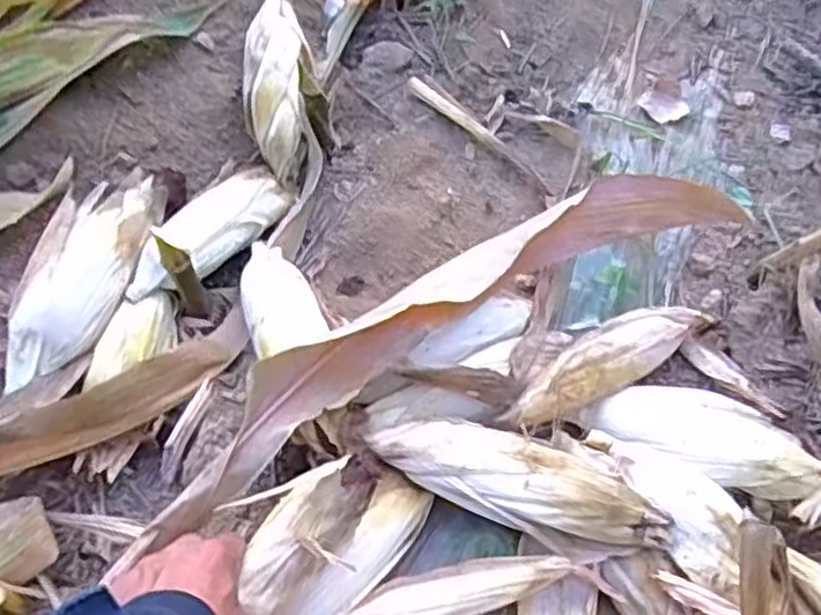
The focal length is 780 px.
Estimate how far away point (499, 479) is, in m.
0.634
